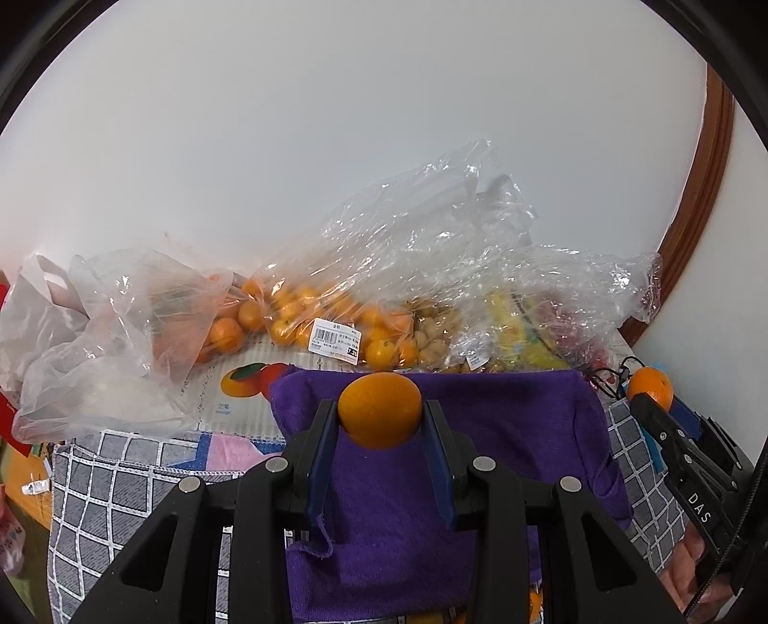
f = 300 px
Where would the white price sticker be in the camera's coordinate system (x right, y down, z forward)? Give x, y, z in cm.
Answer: -4.5, 0.7, 30.2
